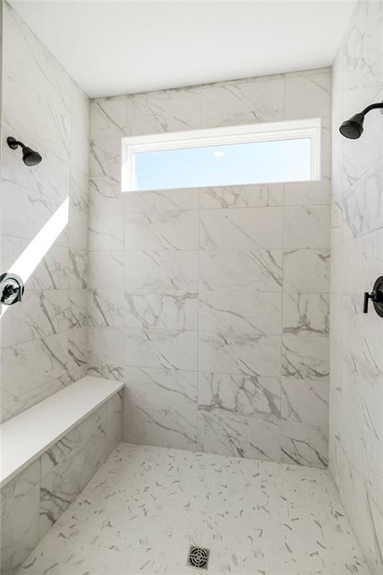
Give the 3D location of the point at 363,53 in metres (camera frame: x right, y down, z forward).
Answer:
(0.81, -1.10, 1.32)

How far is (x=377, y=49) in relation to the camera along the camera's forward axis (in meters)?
1.17

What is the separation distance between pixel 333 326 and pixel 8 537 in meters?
1.93

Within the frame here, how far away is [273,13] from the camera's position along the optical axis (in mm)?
1469

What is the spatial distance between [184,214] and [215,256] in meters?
0.38

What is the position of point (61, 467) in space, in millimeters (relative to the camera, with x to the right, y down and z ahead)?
(-684, 948, 1470)

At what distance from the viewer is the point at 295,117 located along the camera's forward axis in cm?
187

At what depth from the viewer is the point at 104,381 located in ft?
6.96

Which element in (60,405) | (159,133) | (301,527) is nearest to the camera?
(301,527)

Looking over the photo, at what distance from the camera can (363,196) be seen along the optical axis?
1.31 metres

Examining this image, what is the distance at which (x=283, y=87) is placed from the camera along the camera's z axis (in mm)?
1883

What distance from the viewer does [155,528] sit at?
1382 millimetres

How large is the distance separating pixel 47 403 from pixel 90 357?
517mm

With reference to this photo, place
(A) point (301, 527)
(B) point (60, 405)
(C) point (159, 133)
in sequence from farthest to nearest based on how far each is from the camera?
1. (C) point (159, 133)
2. (B) point (60, 405)
3. (A) point (301, 527)

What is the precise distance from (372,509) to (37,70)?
2.81 m

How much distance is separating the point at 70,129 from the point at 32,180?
58 centimetres

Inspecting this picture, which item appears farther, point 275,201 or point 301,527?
point 275,201

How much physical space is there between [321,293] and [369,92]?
1.09m

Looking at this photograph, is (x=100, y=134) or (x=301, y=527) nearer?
(x=301, y=527)

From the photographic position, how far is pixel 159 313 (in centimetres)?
207

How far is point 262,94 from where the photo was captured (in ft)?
6.28

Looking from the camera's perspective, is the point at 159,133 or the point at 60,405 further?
the point at 159,133

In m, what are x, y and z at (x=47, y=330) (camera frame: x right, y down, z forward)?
(-0.91, 0.27, 1.77)
